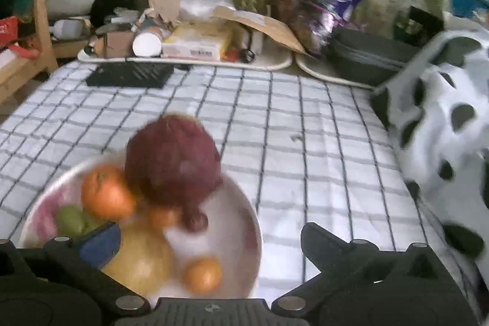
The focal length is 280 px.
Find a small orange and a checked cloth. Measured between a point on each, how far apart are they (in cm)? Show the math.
Small orange: pixel (202, 274), depth ~ 17.8 cm
Checked cloth: pixel (288, 141), depth ~ 31.9 cm
Gap across the image ~ 14.0 cm
Depth gap = 31.9 - 17.8 = 14.1 cm
Straight-line distance = sqrt(gap across the image**2 + depth gap**2) = sqrt(14.0**2 + 14.1**2) = 19.9 cm
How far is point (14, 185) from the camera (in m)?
0.269
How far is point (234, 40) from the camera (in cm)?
49.7
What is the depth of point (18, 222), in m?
0.233
